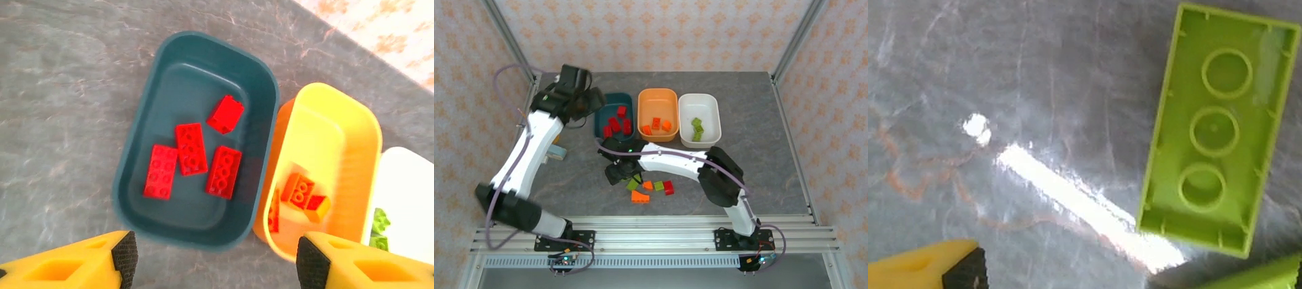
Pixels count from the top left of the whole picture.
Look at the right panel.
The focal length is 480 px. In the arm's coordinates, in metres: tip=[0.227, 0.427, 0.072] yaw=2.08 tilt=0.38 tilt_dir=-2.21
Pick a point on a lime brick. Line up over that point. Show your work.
Lime brick: at (1221, 127)
Going straight down, the gripper lands at: (1165, 189)
Gap right in the image ≈ 0.015 m
Gap up in the image ≈ 0.018 m
Image right, in the arm's axes = (cos(yaw), sin(yaw)) = (cos(2.08), sin(2.08)) = (-0.487, 0.873)
Image up, in the arm's axes = (-sin(yaw), cos(yaw)) = (-0.873, -0.487)
Move = gap right × image right + gap up × image up = 0.015 × (-0.487, 0.873) + 0.018 × (-0.873, -0.487) = (-0.023, 0.004) m
Goal = tip + move = (0.227, 0.427) + (-0.023, 0.004) = (0.204, 0.431) m
Distance to move = √((-0.023)² + 0.004²) = 0.023 m
Lined up to begin with (within 0.02 m)? 0.023 ≥ 0.02, so no
